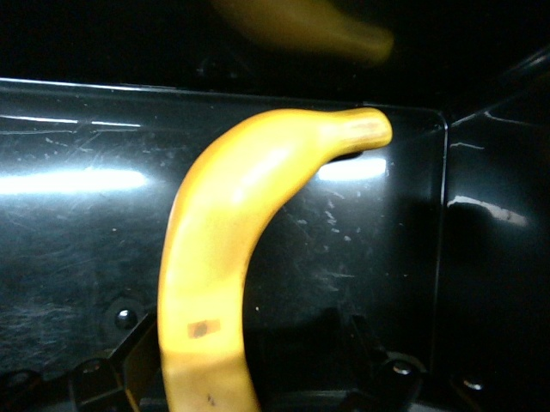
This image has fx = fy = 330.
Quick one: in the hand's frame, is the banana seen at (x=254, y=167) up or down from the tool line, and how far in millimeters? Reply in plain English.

81 mm up in the tool frame.

